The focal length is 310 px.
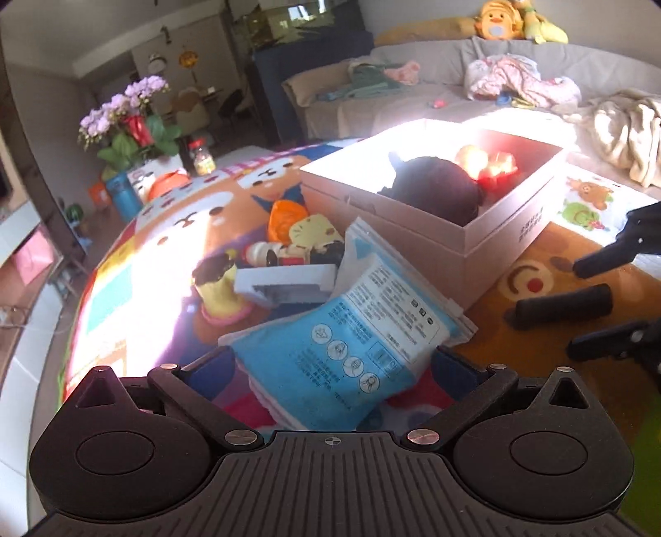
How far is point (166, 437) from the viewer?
5.4 centimetres

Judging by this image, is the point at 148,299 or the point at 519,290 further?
the point at 148,299

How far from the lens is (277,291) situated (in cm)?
21.6

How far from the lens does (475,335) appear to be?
0.594 feet

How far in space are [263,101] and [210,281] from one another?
2.232 m

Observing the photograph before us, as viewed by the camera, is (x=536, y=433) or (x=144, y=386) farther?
(x=144, y=386)

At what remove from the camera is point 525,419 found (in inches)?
2.32

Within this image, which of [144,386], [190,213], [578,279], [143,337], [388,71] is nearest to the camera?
[144,386]

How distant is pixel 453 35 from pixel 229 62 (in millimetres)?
4716

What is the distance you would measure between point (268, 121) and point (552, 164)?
7.659ft

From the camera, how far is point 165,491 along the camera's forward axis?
41mm

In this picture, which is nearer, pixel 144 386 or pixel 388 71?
pixel 144 386

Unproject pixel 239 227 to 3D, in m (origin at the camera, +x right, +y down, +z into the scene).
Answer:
(-0.113, -0.055, 0.368)

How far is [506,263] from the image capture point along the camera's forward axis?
209 mm

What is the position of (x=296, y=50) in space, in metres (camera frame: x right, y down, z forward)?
(-0.252, -1.590, 1.787)

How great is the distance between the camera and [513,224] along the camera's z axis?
189 millimetres

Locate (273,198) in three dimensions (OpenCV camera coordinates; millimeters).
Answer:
(-78, -99, 403)

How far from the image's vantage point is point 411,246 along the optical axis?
0.658ft

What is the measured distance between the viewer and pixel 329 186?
0.258 m

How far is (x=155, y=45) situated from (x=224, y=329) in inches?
246.10

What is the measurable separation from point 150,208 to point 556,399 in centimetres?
62.6

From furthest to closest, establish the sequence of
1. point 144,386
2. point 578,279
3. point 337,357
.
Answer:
point 578,279, point 337,357, point 144,386

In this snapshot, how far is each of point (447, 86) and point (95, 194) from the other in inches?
168.02
